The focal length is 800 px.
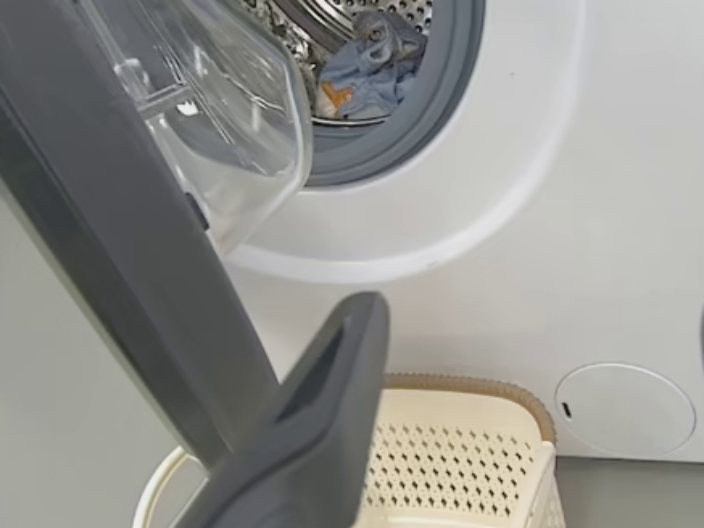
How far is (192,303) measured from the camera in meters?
0.24

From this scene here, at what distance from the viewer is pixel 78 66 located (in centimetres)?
21.0

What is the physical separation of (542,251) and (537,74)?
12.1cm

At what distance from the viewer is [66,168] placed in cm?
20.7

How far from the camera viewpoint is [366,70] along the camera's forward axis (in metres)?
0.63

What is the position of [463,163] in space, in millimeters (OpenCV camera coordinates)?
(71, -65, 508)

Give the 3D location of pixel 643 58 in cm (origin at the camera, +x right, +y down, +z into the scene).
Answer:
(15.2, -10.8, 38.9)

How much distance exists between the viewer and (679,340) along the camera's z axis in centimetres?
49.9

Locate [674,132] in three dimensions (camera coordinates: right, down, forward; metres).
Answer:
(0.175, -0.071, 0.407)

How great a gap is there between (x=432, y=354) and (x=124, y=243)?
0.41 m

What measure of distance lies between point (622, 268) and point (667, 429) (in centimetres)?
15.2

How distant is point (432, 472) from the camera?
64.2 centimetres

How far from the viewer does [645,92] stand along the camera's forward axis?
1.314 feet

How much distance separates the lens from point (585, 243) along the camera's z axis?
483 mm

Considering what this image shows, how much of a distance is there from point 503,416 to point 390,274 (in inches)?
5.10

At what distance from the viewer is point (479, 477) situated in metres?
0.62
